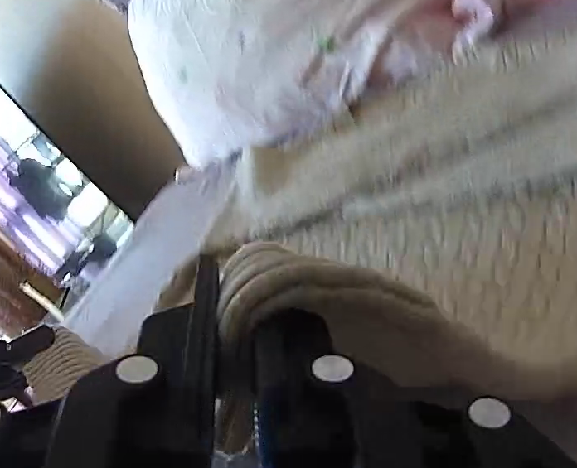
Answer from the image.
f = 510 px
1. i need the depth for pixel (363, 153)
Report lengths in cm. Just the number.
46.2
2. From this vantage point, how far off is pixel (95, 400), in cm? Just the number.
7.6
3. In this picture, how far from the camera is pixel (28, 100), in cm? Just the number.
133.7
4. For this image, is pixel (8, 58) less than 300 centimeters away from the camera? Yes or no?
Yes
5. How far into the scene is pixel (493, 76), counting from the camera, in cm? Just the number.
37.4
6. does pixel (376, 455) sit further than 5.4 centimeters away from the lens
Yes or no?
Yes
